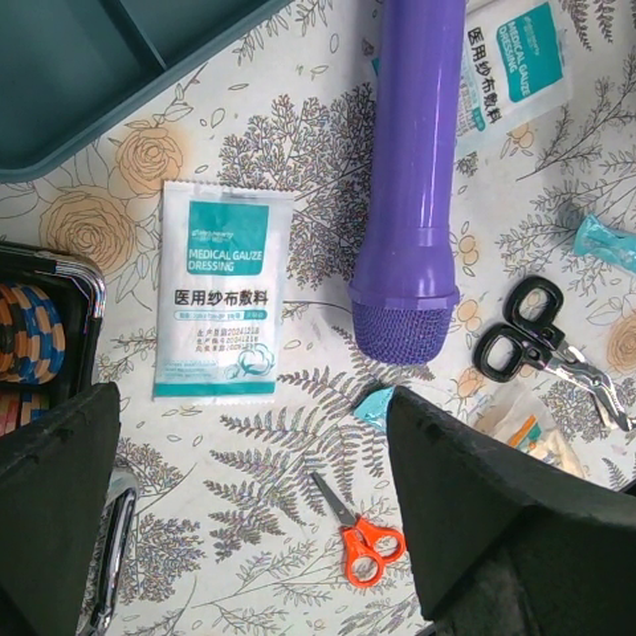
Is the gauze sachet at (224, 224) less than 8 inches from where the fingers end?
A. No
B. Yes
B
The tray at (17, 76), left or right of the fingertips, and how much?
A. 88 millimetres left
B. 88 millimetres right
A
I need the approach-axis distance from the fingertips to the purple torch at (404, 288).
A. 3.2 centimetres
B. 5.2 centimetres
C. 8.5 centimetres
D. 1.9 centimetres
C
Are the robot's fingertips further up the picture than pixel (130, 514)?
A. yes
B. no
A
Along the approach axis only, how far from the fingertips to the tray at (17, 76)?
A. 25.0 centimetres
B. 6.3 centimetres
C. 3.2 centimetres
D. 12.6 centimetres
D
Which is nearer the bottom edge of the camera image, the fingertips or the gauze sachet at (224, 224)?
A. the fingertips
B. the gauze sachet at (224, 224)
A
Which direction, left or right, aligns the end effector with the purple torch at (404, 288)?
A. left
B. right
B
